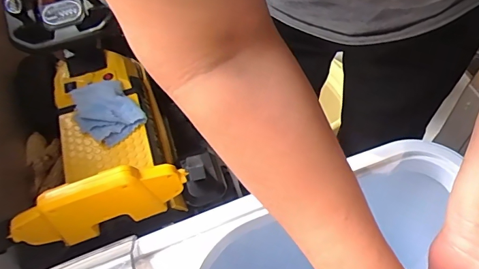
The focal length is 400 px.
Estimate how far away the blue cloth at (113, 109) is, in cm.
81.9
